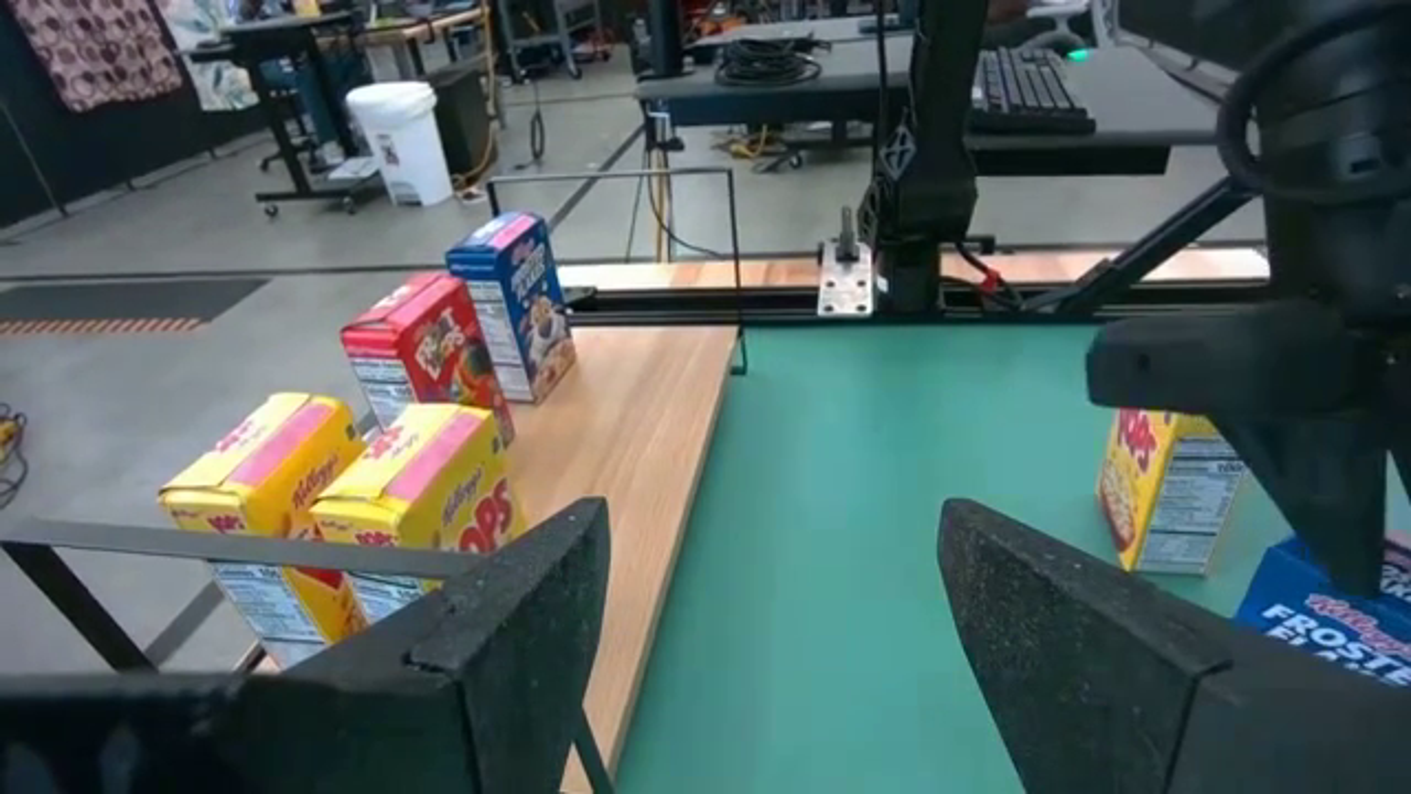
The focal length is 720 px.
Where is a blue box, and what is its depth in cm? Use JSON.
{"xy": [501, 256], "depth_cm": 47.7}
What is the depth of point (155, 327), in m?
2.896
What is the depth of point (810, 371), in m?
0.611
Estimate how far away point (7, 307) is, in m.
3.202
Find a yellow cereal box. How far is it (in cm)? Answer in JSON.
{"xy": [248, 488], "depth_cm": 28.0}
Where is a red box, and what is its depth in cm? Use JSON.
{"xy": [413, 342], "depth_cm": 40.0}
